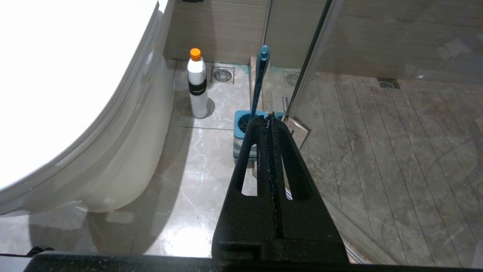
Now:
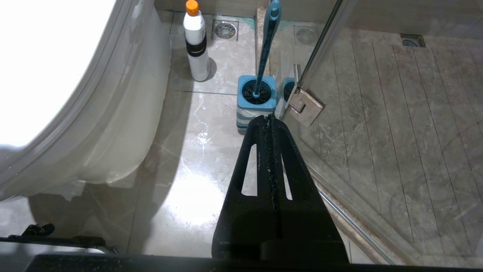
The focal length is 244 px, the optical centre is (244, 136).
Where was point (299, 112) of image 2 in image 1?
hidden
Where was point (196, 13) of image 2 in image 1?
[199, 59]
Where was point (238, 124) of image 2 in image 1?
[235, 154]
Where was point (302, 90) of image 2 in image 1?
[290, 118]
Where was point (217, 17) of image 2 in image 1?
[216, 64]
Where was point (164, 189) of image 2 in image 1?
[163, 218]
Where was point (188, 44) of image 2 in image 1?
[190, 85]
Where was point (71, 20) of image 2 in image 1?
[100, 60]
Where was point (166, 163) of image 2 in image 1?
[166, 192]
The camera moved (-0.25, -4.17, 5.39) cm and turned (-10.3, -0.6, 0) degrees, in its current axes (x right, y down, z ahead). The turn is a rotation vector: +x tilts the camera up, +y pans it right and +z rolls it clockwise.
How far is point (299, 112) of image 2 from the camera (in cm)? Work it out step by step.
Same point in image 1: hidden, so can't triangulate
Estimated depth ≈ 50.5 cm
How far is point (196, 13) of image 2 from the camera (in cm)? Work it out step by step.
Same point in image 1: (199, 59)
Lens distortion: small
With the camera's turn undone = (199, 59) rotated by (10.3, 0.6, 0) degrees = (198, 7)
Parallax in y = 7 − 13 = -6 px, too small to triangulate
Estimated depth ≈ 62.0 cm
